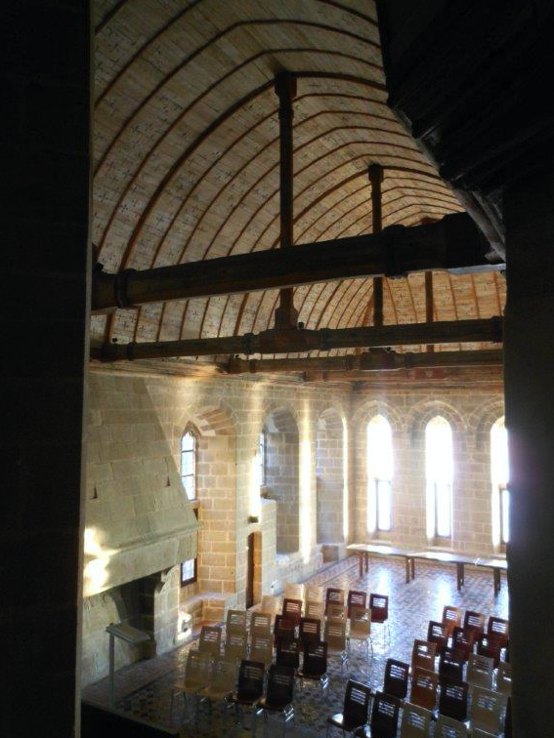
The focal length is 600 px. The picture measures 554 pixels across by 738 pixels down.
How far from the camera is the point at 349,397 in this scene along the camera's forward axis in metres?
21.0

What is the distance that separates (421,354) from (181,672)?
7.36 meters

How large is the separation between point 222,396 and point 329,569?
7.79m

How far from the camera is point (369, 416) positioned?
21.0m

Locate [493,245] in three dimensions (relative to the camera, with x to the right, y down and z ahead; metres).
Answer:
(1.21, -0.69, 3.34)

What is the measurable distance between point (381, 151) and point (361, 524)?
14.0 metres

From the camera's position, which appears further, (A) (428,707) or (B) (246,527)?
(B) (246,527)

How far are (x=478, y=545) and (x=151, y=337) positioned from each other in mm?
13088

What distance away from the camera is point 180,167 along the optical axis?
30.9ft

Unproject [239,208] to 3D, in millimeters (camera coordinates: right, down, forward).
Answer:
(-682, -2953, 11031)

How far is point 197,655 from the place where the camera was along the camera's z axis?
9539mm

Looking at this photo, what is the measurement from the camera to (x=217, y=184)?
1027 cm

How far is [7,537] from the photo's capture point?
2818 mm

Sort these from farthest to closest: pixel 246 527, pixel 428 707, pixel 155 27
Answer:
1. pixel 246 527
2. pixel 428 707
3. pixel 155 27

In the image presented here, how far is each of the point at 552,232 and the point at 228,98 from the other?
7.50 metres

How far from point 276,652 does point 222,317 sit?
655 centimetres

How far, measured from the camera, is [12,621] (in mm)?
2775

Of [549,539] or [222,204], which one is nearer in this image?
[549,539]

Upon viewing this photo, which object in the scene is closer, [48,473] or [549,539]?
[549,539]

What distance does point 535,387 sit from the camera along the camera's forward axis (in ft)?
8.28

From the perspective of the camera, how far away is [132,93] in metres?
7.93

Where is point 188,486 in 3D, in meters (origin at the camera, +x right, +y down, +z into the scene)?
(-2.14, 2.84, 14.47)

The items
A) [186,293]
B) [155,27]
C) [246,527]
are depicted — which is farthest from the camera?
[246,527]
